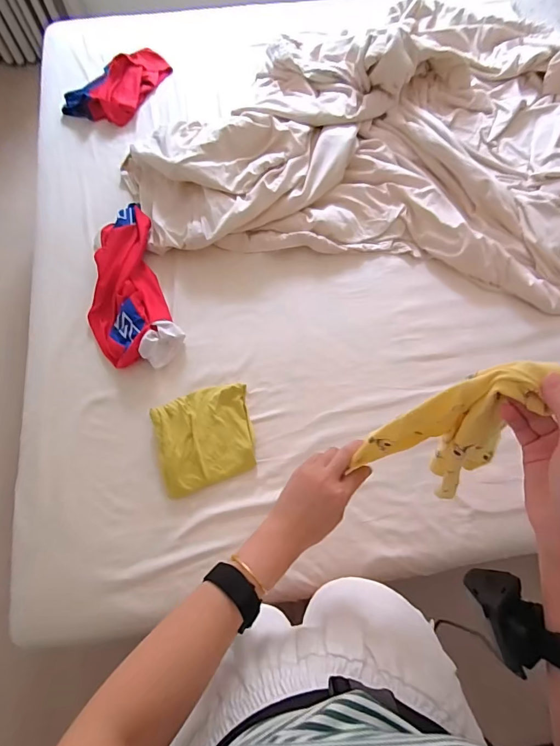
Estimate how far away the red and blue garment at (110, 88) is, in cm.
120.1
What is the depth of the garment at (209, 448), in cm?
82.6
